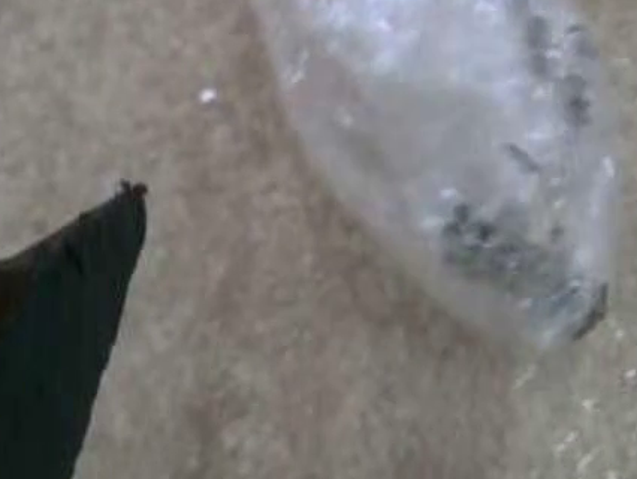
Prompt: Looking at this photo, is the surface at (219, 415) farther from the camera than the surface at (27, 98)? Write 1 for yes and 0 for no.
Response: 0

Prompt: Looking at this photo, is the surface at (135, 11) farther from the camera than the surface at (117, 421)? Write 1 for yes and 0 for no.
Response: 1

Prompt: Looking at this photo, is the surface at (522, 343) farther from the camera than the surface at (193, 138)? Write 1 for yes and 0 for no.
Response: 0

Prompt: From this vantage point, how far off is the surface at (201, 301) in millimetres?
Response: 185 mm

